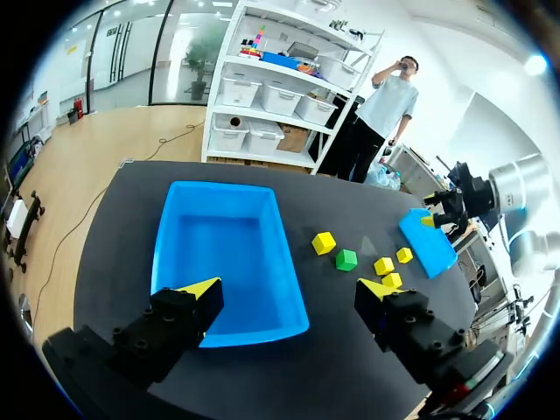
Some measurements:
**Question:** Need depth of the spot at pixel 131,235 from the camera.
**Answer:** 22.2 cm

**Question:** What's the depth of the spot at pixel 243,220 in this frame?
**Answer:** 33.0 cm

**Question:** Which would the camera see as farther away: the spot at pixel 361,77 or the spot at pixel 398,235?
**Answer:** The spot at pixel 361,77

